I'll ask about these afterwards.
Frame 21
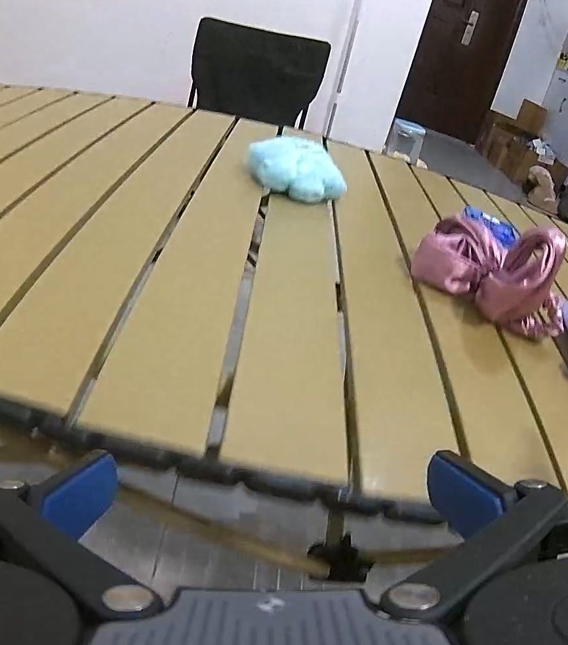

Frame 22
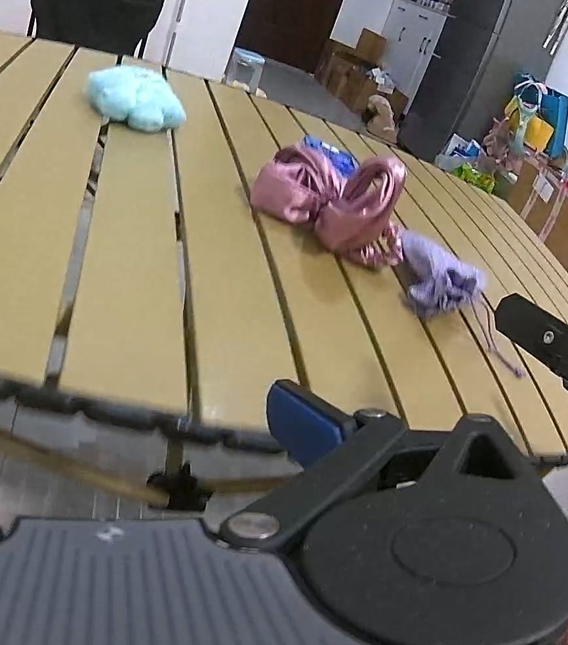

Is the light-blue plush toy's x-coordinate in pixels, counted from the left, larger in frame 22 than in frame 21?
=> no
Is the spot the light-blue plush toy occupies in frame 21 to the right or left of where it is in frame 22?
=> right
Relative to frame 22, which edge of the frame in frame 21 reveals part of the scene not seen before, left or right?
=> left
